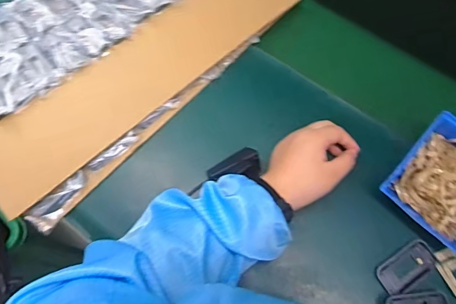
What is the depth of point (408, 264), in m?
0.461
